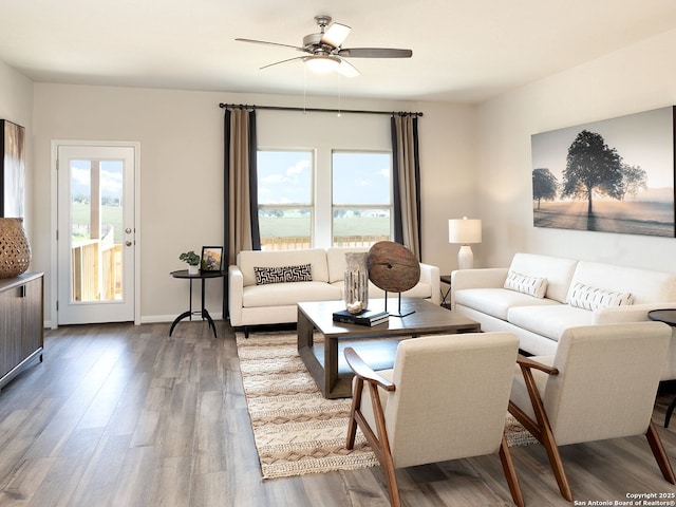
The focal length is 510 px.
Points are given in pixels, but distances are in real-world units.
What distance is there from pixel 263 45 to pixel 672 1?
293cm

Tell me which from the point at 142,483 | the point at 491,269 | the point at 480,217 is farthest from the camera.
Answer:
the point at 480,217

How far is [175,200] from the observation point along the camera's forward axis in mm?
5852

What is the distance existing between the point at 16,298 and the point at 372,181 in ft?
13.6

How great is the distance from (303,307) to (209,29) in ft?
7.42

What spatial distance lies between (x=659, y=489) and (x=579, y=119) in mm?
3577

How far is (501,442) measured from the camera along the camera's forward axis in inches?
89.0

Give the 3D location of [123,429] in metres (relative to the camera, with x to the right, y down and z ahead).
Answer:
(-1.23, 1.01, 2.93)

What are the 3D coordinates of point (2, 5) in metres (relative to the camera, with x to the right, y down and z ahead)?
(-2.23, -1.65, 3.41)

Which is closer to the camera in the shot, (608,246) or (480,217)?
(608,246)

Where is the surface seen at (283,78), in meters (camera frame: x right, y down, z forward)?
(-0.57, -1.82, 5.32)

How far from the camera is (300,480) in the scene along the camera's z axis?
2.37 m

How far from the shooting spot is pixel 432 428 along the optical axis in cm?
213

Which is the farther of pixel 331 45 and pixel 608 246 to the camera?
pixel 608 246

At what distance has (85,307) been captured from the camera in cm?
567

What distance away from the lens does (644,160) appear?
4125mm

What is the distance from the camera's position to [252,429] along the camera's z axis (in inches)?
115

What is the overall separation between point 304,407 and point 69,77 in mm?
4253

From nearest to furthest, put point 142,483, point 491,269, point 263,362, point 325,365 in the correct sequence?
point 142,483 → point 325,365 → point 263,362 → point 491,269

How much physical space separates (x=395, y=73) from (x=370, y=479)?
3.97 m

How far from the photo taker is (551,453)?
7.47 ft

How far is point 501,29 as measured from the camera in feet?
12.6

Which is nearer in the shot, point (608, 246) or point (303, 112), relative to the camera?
point (608, 246)
